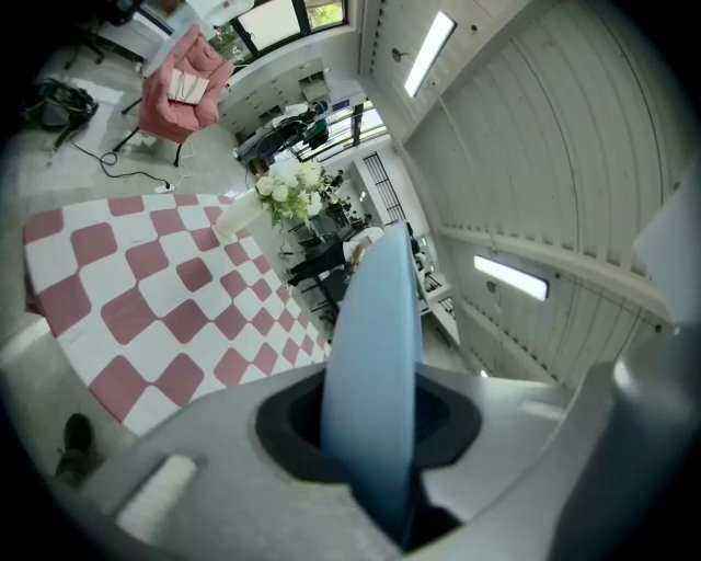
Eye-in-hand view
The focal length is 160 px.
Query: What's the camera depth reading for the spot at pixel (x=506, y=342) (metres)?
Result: 2.38 m
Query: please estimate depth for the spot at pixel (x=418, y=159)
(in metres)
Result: 2.76 m
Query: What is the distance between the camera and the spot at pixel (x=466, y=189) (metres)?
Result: 2.08 m
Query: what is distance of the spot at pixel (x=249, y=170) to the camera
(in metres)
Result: 2.21 m
